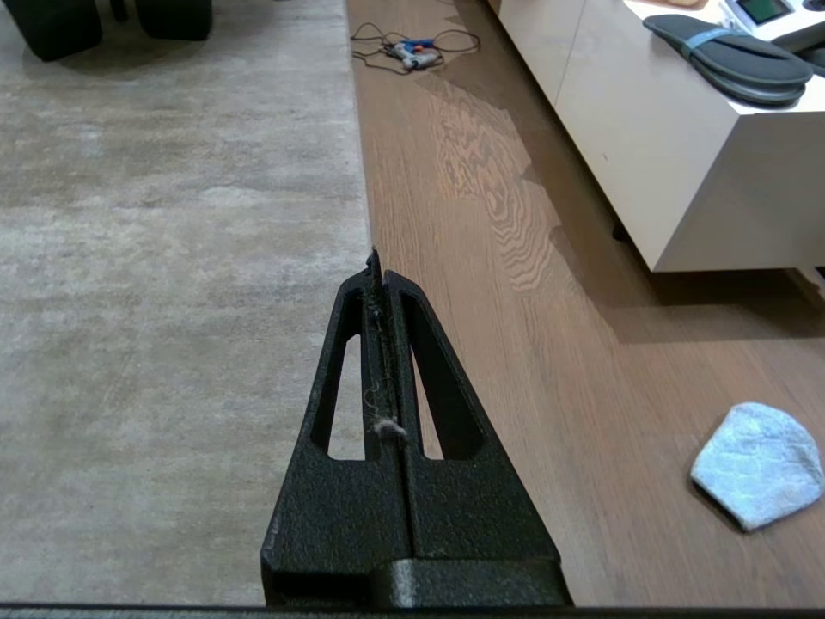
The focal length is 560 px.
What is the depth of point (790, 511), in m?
0.77
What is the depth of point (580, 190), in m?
1.28
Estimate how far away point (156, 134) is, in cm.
144.5
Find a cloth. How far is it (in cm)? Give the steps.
Position in the image: (760, 465)
Edge pixels: (723, 508), (802, 424)
Apparent size = √((802 − 723)² + (508 − 424)²) = 115 px
Real size ≈ 16.9 cm
Distance from the camera = focal length × real size / apparent size = 560 × 16.9 / 115 = 82.3 cm
